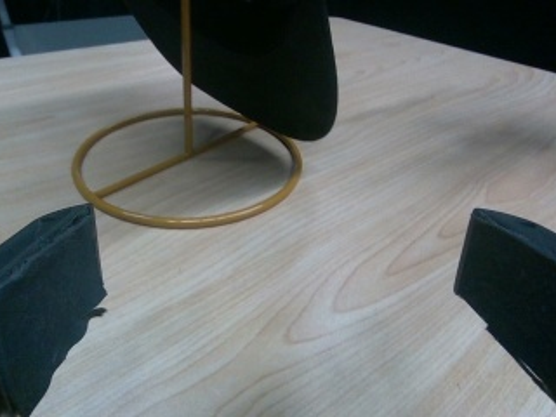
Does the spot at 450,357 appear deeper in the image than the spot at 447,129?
No
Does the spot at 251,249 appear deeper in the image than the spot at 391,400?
Yes
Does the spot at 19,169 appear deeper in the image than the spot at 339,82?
No
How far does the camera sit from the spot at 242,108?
0.259 metres from the camera.
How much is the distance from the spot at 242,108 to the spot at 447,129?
Around 0.194 metres.
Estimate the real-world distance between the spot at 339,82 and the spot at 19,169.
0.326 metres
